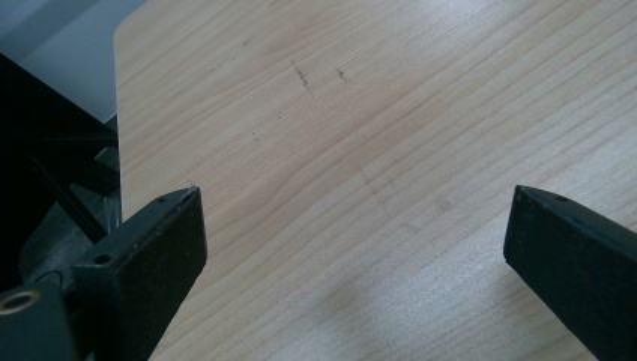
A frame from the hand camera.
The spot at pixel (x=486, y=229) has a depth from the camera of 5 inches.
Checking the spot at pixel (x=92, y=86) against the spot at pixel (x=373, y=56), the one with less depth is the spot at pixel (x=373, y=56).
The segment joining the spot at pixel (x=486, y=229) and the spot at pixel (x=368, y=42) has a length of 5 inches.
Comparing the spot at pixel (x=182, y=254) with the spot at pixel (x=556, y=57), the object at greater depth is the spot at pixel (x=556, y=57).
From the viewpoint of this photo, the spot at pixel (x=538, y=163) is 5 inches away.
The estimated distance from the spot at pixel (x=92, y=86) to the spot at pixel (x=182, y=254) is 59 inches.
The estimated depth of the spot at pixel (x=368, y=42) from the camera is 8 inches.
